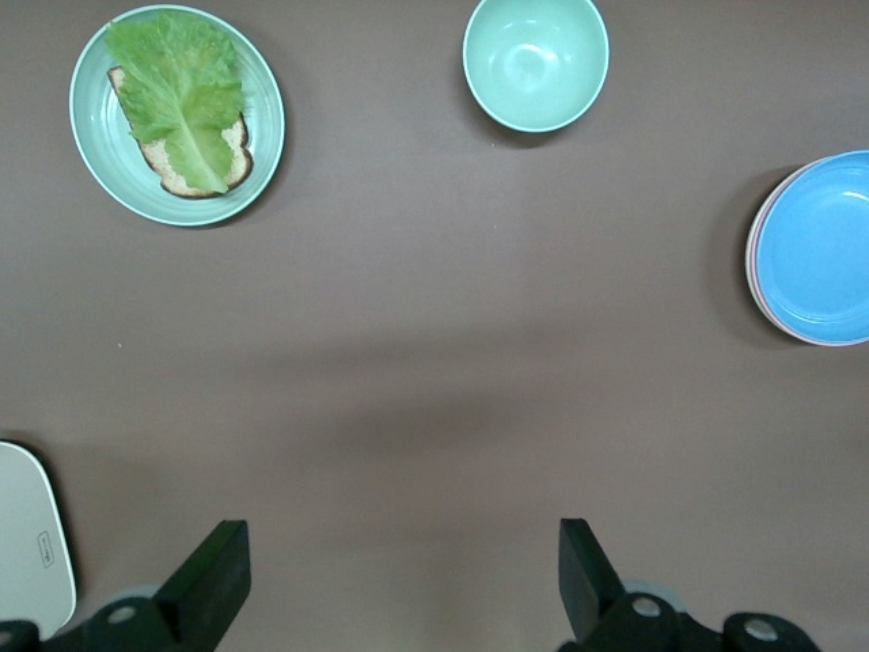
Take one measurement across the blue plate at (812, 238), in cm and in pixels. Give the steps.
Physical size ≈ 18.6 cm
Edge pixels: (811, 166), (811, 342)
Apparent size = 342 - 166 = 176 px
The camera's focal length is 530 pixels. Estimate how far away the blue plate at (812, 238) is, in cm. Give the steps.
Distance = focal length · physical size / apparent size = 530 · 18.6 / 176 = 56.0 cm
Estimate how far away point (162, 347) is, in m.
0.562
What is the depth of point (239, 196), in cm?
52.4
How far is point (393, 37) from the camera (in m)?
0.516
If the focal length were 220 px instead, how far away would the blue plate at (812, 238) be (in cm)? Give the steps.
Distance = focal length · physical size / apparent size = 220 · 18.6 / 176 = 23.3 cm
